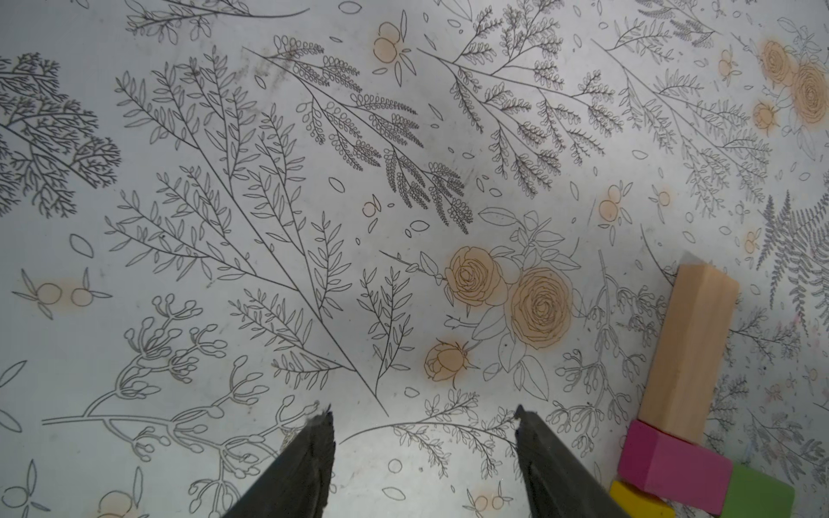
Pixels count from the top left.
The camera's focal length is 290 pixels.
hmm, the green block at (758, 497)... left of my hand or right?
Right
fingertips to the tan block at (704, 297), full move in tool frame pls
15.4 cm right, 0.0 cm up, 6.9 cm forward
how far forward along the approach axis is the green block at (758, 497) relative to the finger tips
2.9 cm
Lateral offset, tool tip to the pink block at (672, 468)?
13.0 cm right
